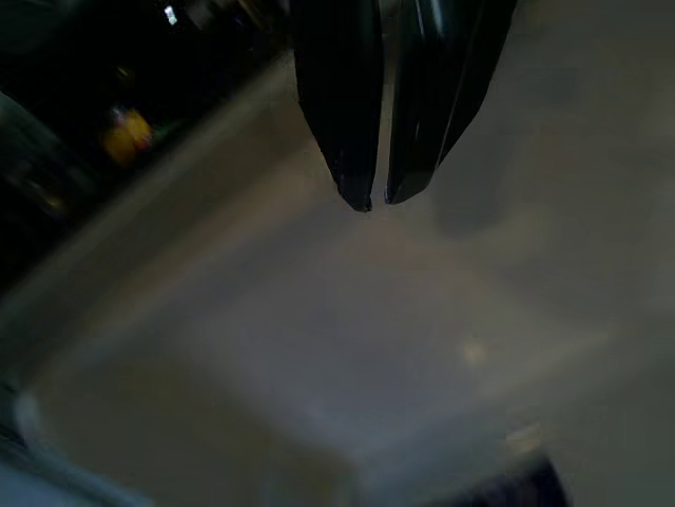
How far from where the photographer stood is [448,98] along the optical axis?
7.0 centimetres

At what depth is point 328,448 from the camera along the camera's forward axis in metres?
0.23

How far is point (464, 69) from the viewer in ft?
0.22

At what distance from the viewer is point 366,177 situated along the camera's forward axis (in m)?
0.09
